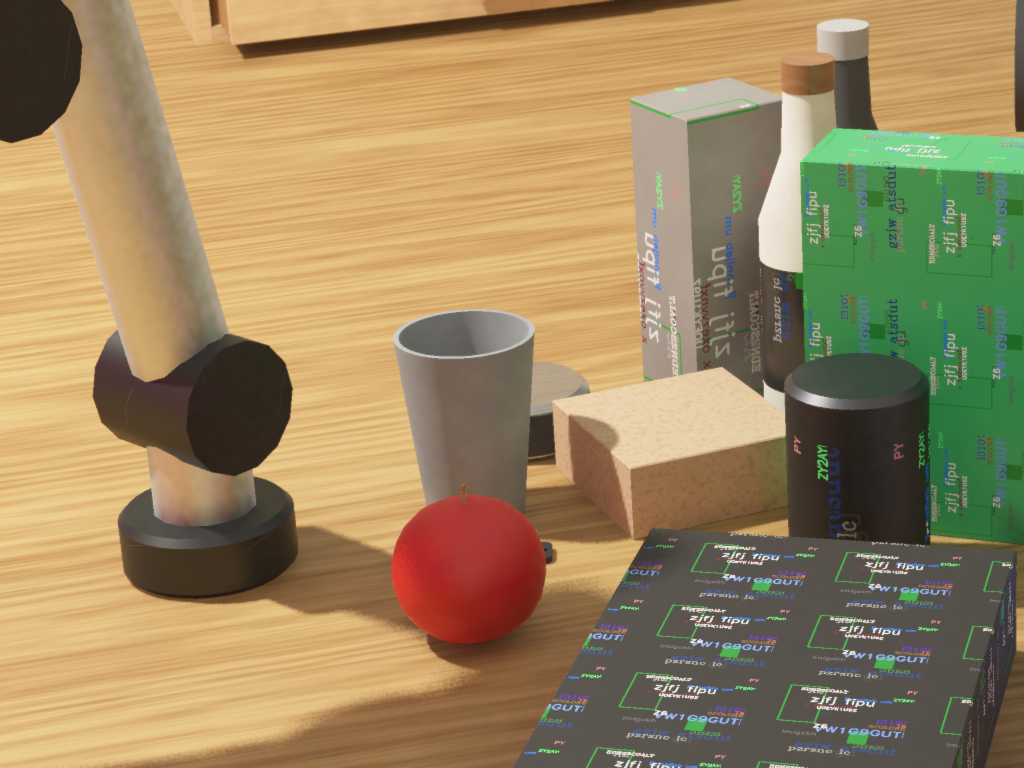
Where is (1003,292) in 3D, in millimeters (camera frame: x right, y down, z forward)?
(254, -47, 1435)

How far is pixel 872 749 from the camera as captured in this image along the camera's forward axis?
1.17 metres

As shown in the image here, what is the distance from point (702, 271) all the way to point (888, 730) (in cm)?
49.3

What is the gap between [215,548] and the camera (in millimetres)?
1470

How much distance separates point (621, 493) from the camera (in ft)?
5.00

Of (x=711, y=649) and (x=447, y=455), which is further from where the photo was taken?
(x=447, y=455)

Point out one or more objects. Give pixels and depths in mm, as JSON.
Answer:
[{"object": "cup", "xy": [469, 401], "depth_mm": 1506}, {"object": "can", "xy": [858, 449], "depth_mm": 1402}]

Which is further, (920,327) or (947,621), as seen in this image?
(920,327)

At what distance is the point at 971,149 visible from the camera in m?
1.45

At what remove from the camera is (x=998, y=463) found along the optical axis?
1.47m

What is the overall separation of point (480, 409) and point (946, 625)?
33.1cm

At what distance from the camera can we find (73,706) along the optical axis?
1.38 meters

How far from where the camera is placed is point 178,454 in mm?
1464

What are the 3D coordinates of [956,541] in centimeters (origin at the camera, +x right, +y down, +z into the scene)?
(23.9, 8.5, 149.2)

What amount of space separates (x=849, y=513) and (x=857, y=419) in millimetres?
52

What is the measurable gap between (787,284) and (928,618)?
0.33 m

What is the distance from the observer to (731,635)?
1.28 metres

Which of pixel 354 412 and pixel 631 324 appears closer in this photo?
pixel 354 412
